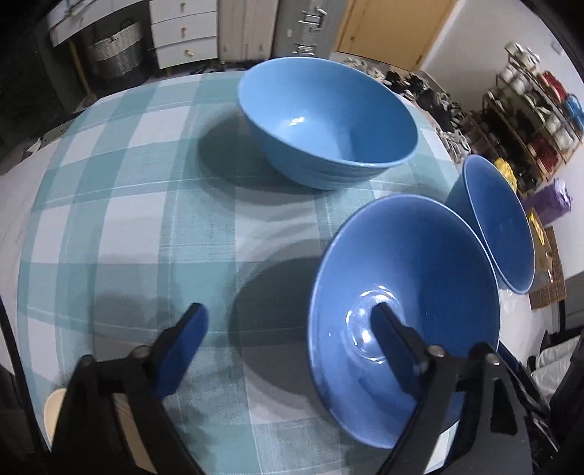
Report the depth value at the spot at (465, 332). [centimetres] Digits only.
13.8
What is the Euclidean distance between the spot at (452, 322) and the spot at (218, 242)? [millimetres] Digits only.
226
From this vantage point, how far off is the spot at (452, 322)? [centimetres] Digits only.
15.4
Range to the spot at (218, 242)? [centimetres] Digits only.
19.3
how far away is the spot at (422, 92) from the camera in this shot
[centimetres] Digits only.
116.3
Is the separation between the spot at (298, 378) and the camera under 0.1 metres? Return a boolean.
False
